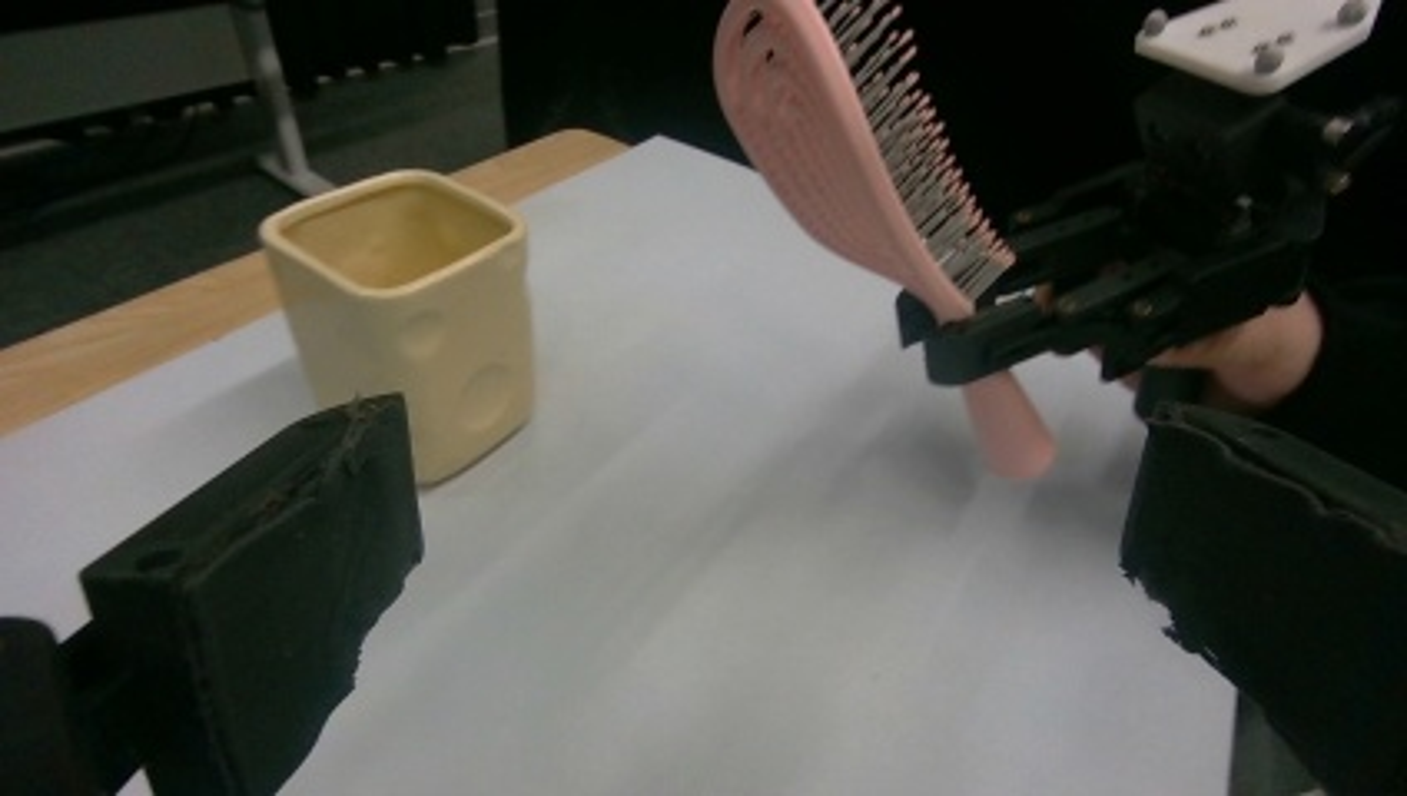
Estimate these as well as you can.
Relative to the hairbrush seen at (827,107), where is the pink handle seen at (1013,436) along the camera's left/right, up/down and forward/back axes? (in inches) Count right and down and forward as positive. +3.6, +3.5, +4.1
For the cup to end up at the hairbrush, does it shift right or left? right
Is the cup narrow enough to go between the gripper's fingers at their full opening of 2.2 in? Nope
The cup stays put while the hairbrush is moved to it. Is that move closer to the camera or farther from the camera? farther
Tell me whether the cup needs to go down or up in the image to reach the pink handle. down
